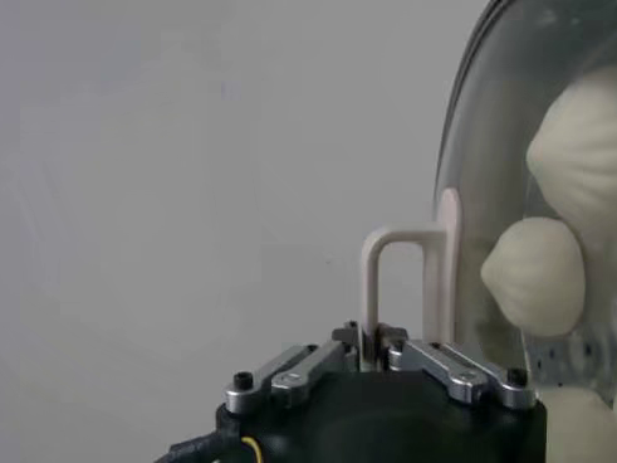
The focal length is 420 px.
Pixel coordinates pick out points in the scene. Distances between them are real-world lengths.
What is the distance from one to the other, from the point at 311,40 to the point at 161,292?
383 mm

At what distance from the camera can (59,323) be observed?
59.6cm

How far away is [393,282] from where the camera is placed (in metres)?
0.56

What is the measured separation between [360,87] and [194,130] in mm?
220

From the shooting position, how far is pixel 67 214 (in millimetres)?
577

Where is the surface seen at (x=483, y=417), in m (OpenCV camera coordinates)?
(0.062, 0.066, 0.140)

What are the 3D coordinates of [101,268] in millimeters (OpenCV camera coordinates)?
(-279, 51, 583)

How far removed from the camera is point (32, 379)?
0.61m

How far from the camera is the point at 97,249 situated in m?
0.58

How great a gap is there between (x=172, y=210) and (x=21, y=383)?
32.9 centimetres

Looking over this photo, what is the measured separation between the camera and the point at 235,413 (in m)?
0.15

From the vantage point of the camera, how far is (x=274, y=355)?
0.58 m

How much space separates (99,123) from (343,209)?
33.5cm

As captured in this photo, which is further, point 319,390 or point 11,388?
point 11,388

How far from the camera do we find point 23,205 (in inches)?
22.81

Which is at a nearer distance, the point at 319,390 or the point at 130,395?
the point at 319,390

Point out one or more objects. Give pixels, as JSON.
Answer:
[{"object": "cover", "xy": [544, 189]}]
